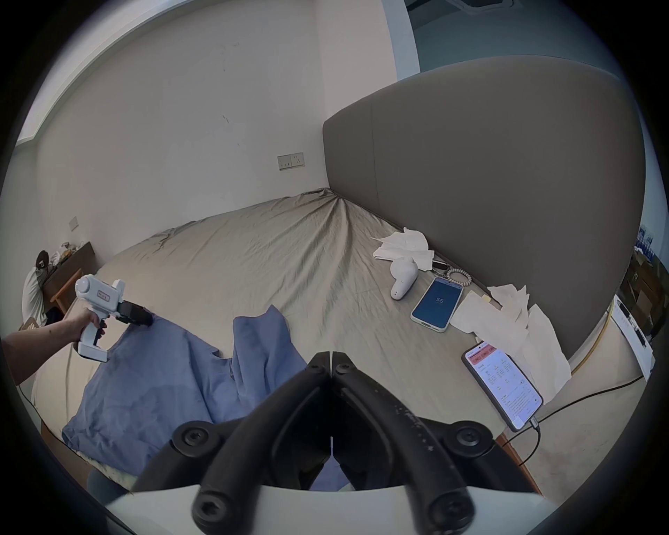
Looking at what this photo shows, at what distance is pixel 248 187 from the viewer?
1213 mm

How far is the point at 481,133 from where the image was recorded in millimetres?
245

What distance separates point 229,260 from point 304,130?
1.054 m

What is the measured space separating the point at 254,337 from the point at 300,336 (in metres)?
0.084

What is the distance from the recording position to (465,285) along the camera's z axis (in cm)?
38.6

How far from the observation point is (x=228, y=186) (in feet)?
3.811

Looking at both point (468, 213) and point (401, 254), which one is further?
point (401, 254)

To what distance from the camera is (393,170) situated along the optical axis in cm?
56.0

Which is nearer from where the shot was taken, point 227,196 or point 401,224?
point 401,224

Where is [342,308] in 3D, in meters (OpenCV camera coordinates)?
(0.015, 0.080, 0.382)

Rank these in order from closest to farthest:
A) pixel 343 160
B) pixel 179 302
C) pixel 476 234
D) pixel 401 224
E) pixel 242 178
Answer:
pixel 476 234, pixel 179 302, pixel 401 224, pixel 343 160, pixel 242 178

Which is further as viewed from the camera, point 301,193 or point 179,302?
point 301,193

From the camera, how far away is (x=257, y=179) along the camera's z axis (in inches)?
47.63

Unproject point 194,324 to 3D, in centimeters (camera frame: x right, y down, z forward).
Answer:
(-32.5, 13.0, 37.1)

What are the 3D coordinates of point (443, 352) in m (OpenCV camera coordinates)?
(0.179, 0.139, 0.274)

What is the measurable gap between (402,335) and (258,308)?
0.300 m

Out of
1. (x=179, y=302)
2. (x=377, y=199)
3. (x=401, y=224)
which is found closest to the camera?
(x=179, y=302)

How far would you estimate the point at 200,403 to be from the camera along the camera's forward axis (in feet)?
0.708

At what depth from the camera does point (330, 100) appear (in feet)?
3.217

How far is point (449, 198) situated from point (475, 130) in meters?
0.171

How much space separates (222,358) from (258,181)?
4.052 ft

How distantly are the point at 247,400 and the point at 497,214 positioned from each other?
52.1 centimetres

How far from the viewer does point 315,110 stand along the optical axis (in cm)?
106.9
